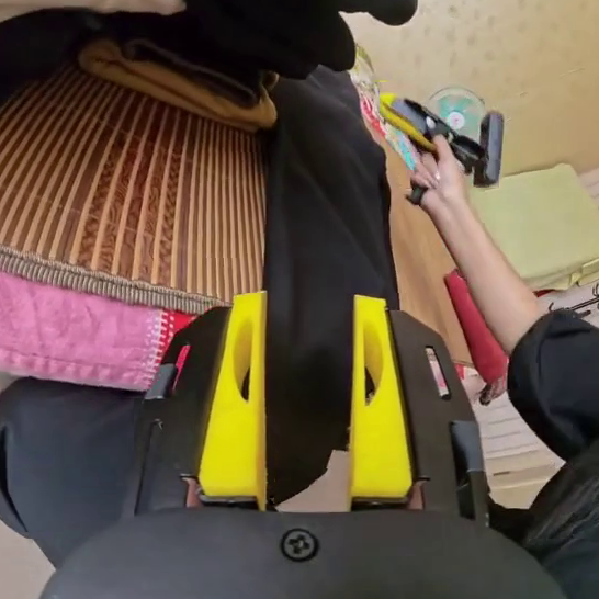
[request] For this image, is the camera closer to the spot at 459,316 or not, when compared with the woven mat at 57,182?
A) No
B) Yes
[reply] A)
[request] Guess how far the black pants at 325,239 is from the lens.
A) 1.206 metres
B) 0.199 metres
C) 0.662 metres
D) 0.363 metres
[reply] D)
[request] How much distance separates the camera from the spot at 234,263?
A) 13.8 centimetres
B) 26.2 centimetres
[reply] B)
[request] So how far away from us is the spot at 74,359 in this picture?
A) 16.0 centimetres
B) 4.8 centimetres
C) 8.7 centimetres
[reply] A)
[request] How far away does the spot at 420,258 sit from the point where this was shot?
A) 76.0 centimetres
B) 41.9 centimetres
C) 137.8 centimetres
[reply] A)
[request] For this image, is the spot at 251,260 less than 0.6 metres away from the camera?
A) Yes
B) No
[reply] A)
